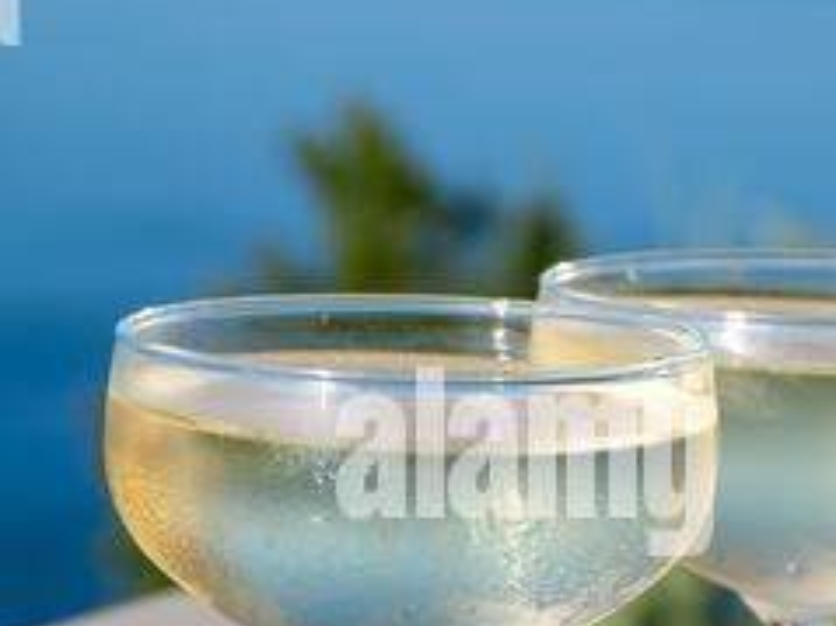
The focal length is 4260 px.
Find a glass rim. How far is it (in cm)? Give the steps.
Position in the image: (411, 302)
Opposite edges: (117, 330), (704, 344)
Size in the image = √((704 - 117)² + (344 - 330)²) = 587 px
True size ≈ 9.0 cm
Distance from the camera = focal length · true size / size in the image = 4260 · 9.0 / 587 = 65.3 cm
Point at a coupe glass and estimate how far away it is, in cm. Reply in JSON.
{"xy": [414, 606], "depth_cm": 62.2}
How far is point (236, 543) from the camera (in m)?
0.628
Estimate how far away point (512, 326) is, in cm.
67.7
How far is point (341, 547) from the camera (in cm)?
61.9
